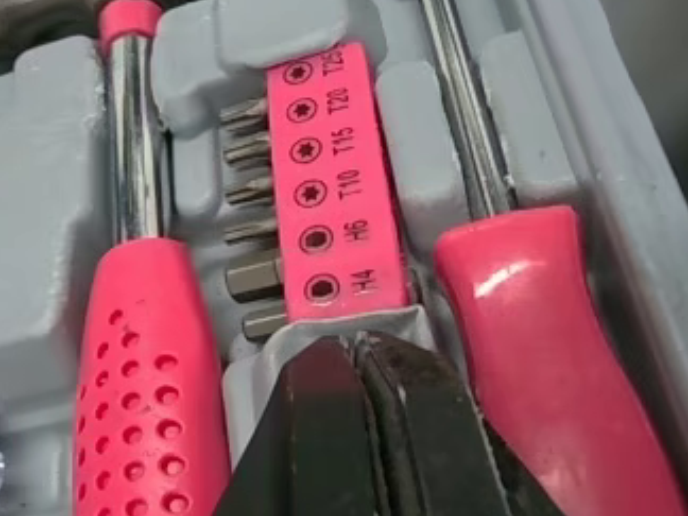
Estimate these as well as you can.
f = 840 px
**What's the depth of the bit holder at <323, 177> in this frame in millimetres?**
roughly 118 millimetres

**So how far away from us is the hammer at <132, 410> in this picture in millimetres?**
roughly 103 millimetres

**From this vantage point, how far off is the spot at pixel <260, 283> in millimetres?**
roughly 117 millimetres

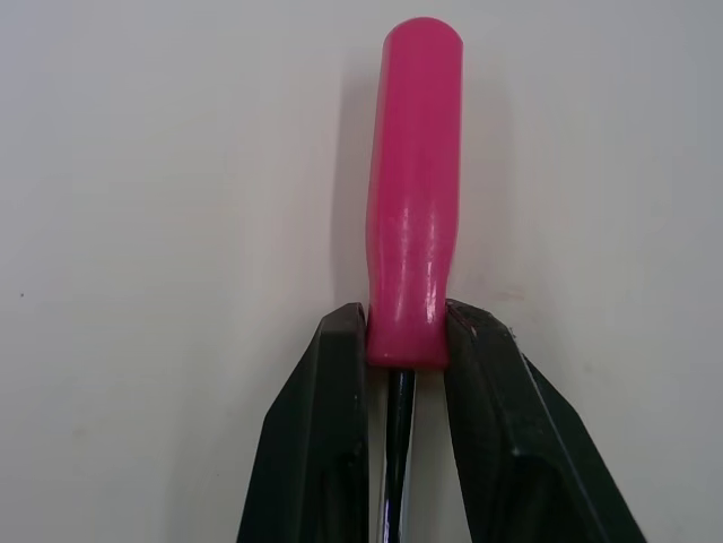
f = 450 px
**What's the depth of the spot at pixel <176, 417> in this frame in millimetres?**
roughly 97 millimetres

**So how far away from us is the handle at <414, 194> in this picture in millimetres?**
roughly 93 millimetres

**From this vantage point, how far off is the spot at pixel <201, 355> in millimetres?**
roughly 102 millimetres

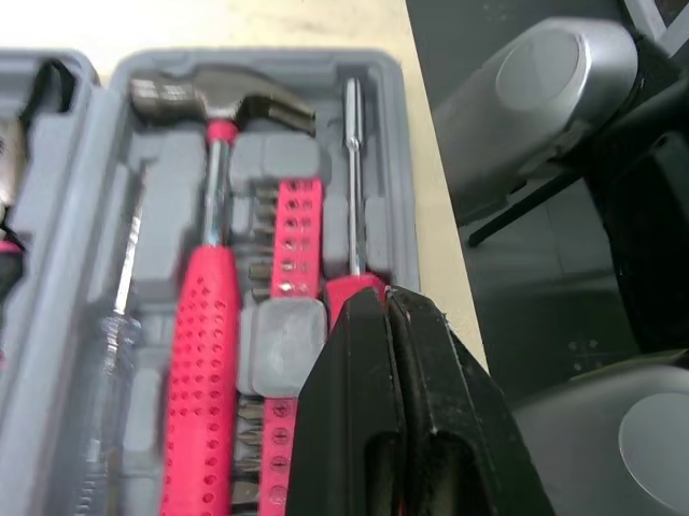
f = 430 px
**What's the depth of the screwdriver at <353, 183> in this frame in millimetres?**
roughly 162 millimetres

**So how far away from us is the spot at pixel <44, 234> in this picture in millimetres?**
roughly 147 millimetres

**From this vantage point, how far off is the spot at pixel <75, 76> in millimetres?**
roughly 171 millimetres

